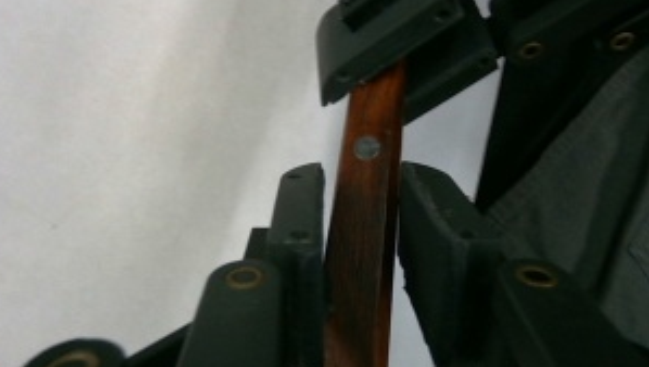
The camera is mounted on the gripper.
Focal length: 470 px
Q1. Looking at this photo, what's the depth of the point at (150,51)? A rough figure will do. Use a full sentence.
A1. The point at (150,51) sits 7 inches from the camera.

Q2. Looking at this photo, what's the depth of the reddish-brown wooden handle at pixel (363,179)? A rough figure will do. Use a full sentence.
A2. The reddish-brown wooden handle at pixel (363,179) sits 4 inches from the camera.

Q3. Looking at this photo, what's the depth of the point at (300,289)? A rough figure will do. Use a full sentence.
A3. The point at (300,289) sits 3 inches from the camera.

